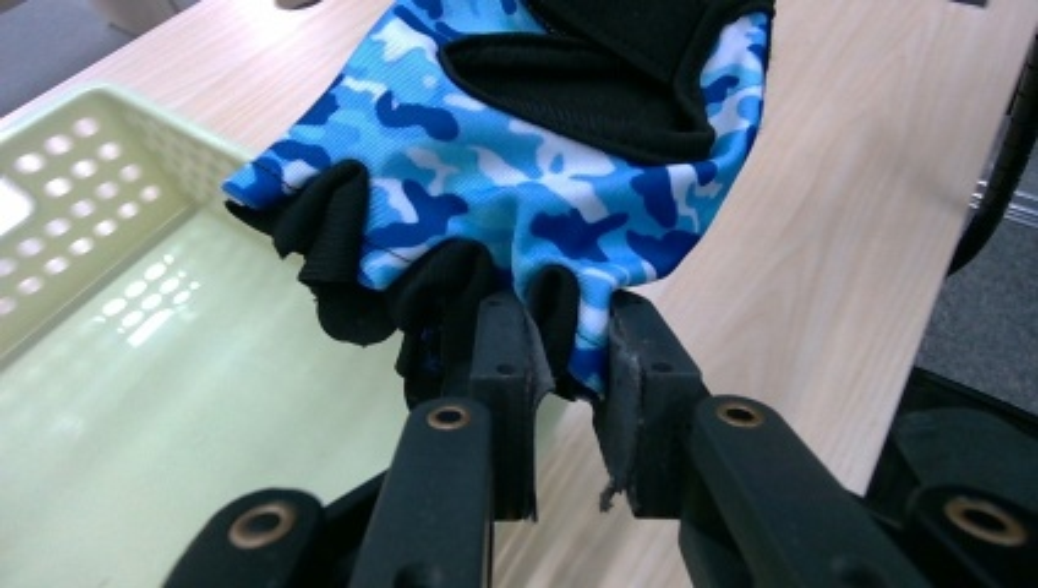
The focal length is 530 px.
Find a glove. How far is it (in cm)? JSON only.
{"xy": [532, 145], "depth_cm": 9.0}
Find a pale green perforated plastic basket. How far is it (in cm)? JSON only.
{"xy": [113, 165], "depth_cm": 28.4}
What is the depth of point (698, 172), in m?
0.091
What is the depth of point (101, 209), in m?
0.287
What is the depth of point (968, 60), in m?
0.344
